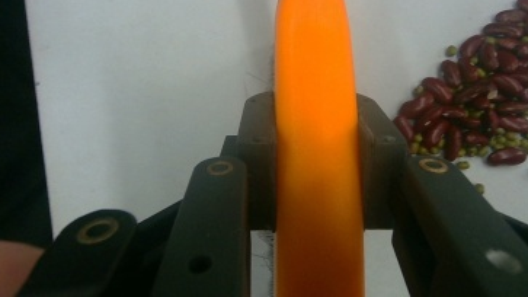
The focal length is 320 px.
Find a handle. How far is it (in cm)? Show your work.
Pixel: (316, 57)
Edge pixels: (275, 122), (357, 122)
Apparent size = 357 − 275 = 82 px
Actual size ≈ 2.2 cm
Depth = focal length × actual size / apparent size = 320 × 2.2 / 82 = 8.6 cm
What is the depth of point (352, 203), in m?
0.078
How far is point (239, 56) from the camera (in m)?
0.160
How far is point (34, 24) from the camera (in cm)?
16.8
